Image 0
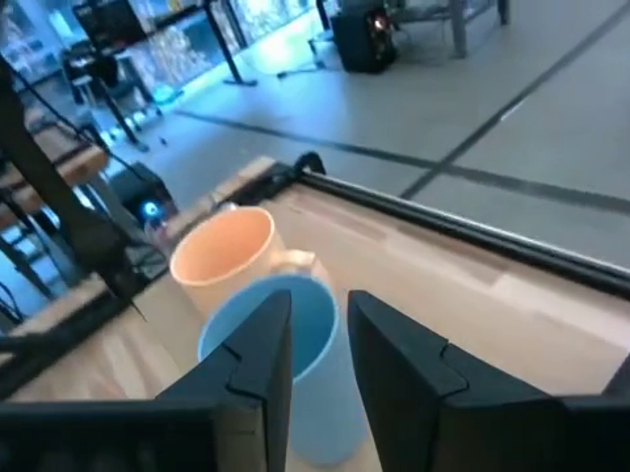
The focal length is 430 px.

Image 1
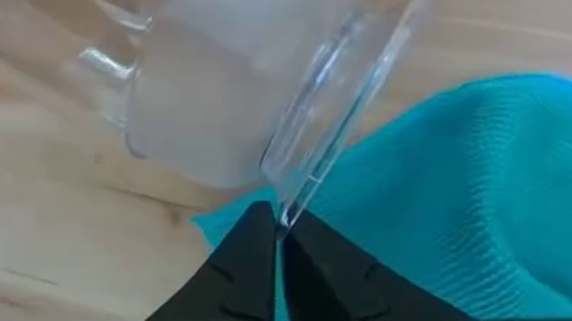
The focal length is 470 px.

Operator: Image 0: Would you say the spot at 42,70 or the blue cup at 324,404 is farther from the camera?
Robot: the spot at 42,70
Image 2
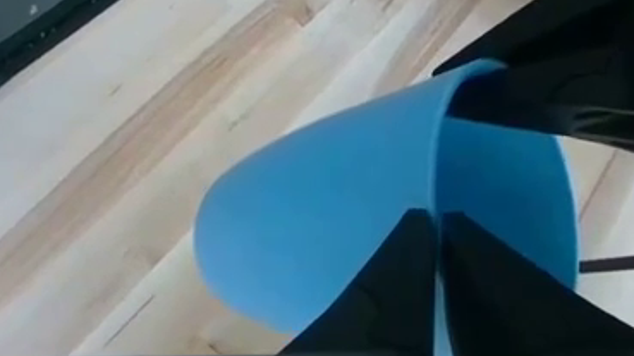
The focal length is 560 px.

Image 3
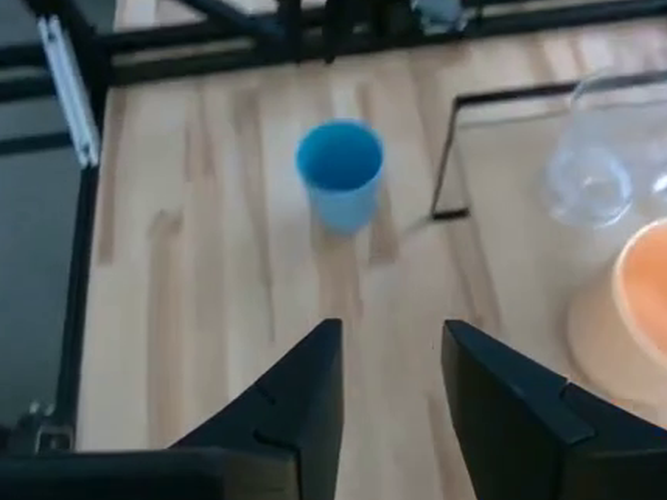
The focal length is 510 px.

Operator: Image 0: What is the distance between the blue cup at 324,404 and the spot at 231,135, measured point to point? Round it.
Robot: 3.6m
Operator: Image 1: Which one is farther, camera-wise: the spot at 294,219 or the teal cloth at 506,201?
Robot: the teal cloth at 506,201
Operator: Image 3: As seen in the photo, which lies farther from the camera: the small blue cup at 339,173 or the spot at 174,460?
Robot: the small blue cup at 339,173
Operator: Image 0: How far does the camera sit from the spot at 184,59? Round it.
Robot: 4.5m
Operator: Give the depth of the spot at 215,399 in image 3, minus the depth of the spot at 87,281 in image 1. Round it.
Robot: 0.3m
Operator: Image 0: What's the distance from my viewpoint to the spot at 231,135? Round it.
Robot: 3.6m
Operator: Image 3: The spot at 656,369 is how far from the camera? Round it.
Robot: 0.2m
